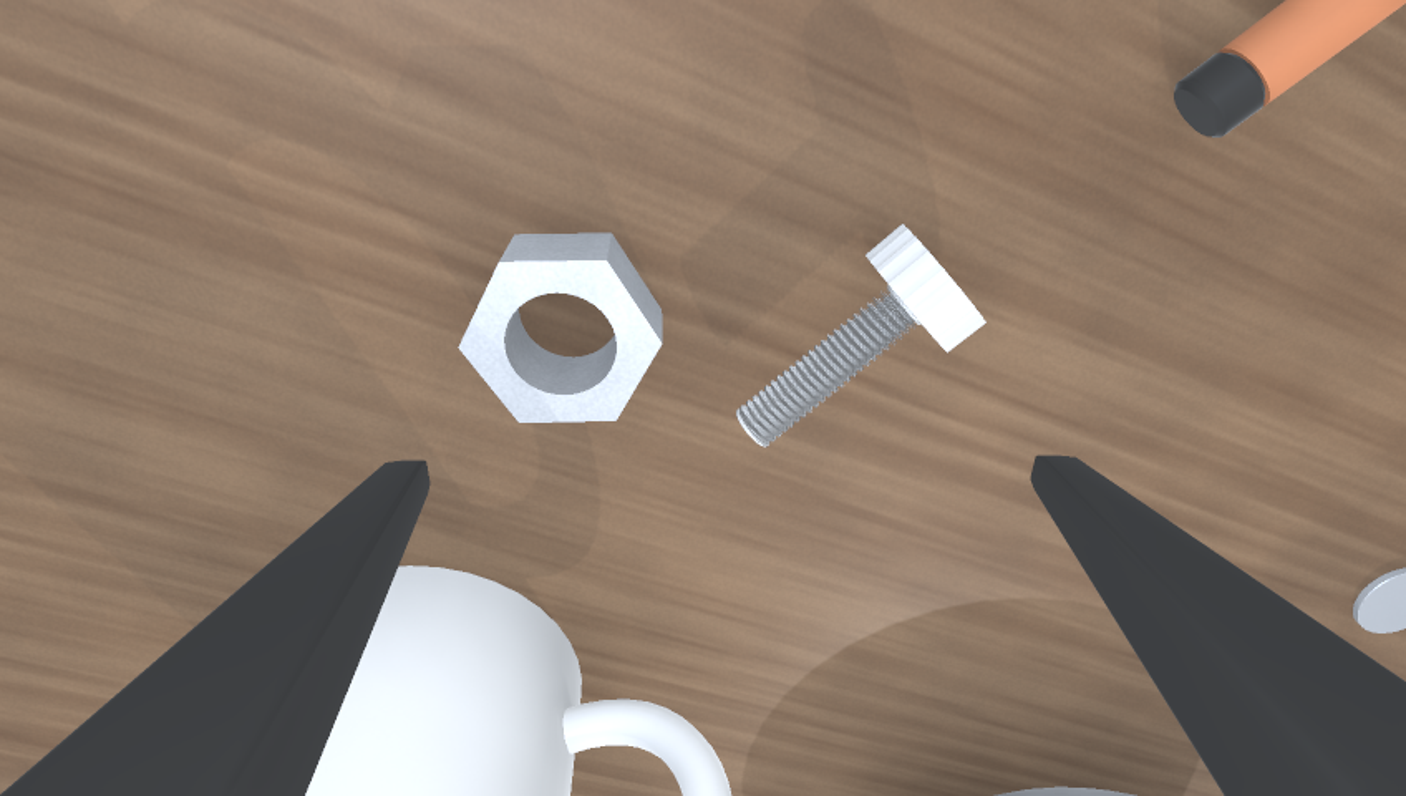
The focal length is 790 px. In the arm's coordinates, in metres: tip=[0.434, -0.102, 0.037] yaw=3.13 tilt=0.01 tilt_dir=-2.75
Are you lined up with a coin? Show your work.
Coin: pixel (1383, 604)
Where the gripper would land: (715, 347)
Error right in the picture ≈ 0.176 m
Error up in the picture ≈ -0.074 m
Picture right, in the arm's axes = (cos(yaw), sin(yaw)) = (cos(3.13), sin(3.13)) = (-1.000, 0.012)
Picture up, in the arm's axes = (-sin(yaw), cos(yaw)) = (-0.012, -1.000)
Move = error right × picture right + error up × picture up = 0.176 × (-1.000, 0.012) + (-0.074) × (-0.012, -1.000) = (-0.175, 0.076) m
New position = tip + move = (0.434, -0.102) + (-0.175, 0.076) = (0.259, -0.026) m
Length of the move = √((-0.175)² + 0.076²) = 0.191 m
Lined up (within 0.02 m)? 0.191 ≥ 0.02, so no
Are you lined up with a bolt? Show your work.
Bolt: pixel (867, 335)
Where the gripper would land: (715, 347)
Error right in the picture ≈ 0.028 m
Error up in the picture ≈ 0.009 m
Picture right, in the arm's axes = (cos(yaw), sin(yaw)) = (cos(3.13), sin(3.13)) = (-1.000, 0.012)
Picture up, in the arm's axes = (-sin(yaw), cos(yaw)) = (-0.012, -1.000)
Move = error right × picture right + error up × picture up = 0.028 × (-1.000, 0.012) + 0.009 × (-0.012, -1.000) = (-0.028, -0.009) m
New position = tip + move = (0.434, -0.102) + (-0.028, -0.009) = (0.406, -0.111) m
Length of the move = √((-0.028)² + (-0.009)²) = 0.029 m
Lined up (within 0.02 m)? 0.029 ≥ 0.02, so no
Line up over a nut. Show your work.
Nut: pixel (544, 372)
Where the gripper would land: (715, 347)
Error right in the picture ≈ -0.034 m
Error up in the picture ≈ 0.000 m
Picture right, in the arm's axes = (cos(yaw), sin(yaw)) = (cos(3.13), sin(3.13)) = (-1.000, 0.012)
Picture up, in the arm's axes = (-sin(yaw), cos(yaw)) = (-0.012, -1.000)
Move = error right × picture right + error up × picture up = -0.034 × (-1.000, 0.012) + 0.000 × (-0.012, -1.000) = (0.034, 0.000) m
New position = tip + move = (0.434, -0.102) + (0.034, 0.000) = (0.468, -0.102) m
Length of the move = √(0.034² + 0.000²) = 0.034 m
Lined up before moving (within 0.02 m)? 0.034 ≥ 0.02, so no
